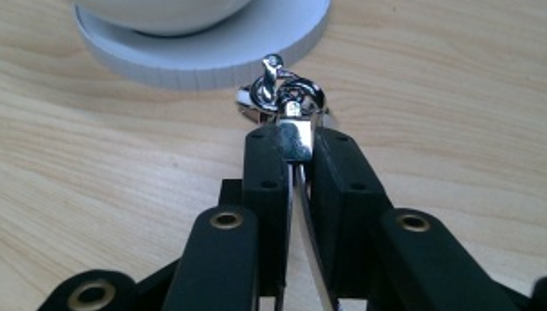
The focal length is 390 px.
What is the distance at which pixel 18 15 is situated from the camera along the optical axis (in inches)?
10.13

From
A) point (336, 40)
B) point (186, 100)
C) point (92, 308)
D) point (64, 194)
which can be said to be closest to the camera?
point (92, 308)

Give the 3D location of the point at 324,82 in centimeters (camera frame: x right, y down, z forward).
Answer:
(2.9, -4.2, 22.6)

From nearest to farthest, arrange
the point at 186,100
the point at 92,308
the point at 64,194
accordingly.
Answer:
the point at 92,308 < the point at 64,194 < the point at 186,100

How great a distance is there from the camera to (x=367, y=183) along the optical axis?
0.266 ft

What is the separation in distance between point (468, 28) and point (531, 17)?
50mm

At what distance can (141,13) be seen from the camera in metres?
0.19

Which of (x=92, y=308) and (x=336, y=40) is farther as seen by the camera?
(x=336, y=40)

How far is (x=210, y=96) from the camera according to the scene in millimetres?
216

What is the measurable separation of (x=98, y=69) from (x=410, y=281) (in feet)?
0.72

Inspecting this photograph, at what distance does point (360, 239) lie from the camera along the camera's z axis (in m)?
0.08

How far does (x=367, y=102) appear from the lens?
0.712ft

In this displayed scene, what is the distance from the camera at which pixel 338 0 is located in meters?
0.27

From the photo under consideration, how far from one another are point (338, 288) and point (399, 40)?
205 mm

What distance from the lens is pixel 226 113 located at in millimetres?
210

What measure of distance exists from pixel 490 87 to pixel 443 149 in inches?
2.34

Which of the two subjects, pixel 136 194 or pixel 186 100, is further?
pixel 186 100

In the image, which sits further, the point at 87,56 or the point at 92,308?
the point at 87,56

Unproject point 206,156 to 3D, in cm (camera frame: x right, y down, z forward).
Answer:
(-3.3, 0.0, 19.3)

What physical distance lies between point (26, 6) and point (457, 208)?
29.7 cm

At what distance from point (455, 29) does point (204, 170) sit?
0.19 meters

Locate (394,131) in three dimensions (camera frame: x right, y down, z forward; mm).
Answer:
(63, -13, 205)

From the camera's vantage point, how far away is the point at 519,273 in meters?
0.16
